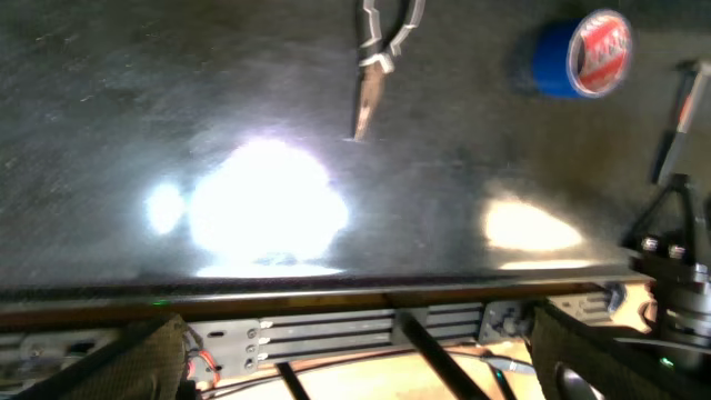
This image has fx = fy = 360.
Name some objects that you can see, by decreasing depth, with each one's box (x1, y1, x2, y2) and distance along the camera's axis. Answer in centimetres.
- hammer: [653, 60, 711, 184], 54.8 cm
- blue tape roll: [532, 10, 631, 98], 41.4 cm
- pliers: [353, 0, 425, 141], 34.9 cm

